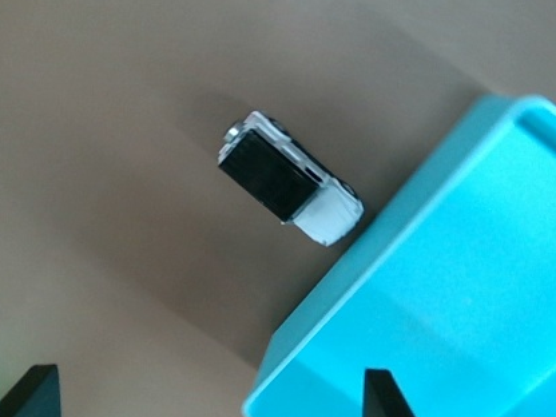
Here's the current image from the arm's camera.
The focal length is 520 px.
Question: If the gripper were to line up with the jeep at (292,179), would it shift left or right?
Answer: Right

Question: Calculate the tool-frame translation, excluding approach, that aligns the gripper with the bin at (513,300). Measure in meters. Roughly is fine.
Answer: Right 0.25 m, down 0.07 m

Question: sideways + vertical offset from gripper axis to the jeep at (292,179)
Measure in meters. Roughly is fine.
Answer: Right 0.04 m, up 0.04 m

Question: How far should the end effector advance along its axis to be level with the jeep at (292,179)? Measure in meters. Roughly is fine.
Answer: 0.24 m

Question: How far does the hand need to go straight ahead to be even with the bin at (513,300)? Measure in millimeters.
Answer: 285 mm

